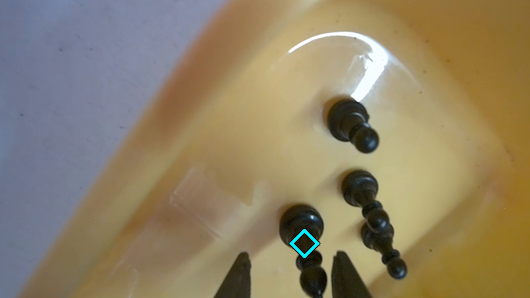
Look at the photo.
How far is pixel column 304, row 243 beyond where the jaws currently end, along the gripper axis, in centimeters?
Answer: 1.1 centimetres
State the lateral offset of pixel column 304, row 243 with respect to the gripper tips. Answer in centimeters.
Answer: 0.7 centimetres to the right
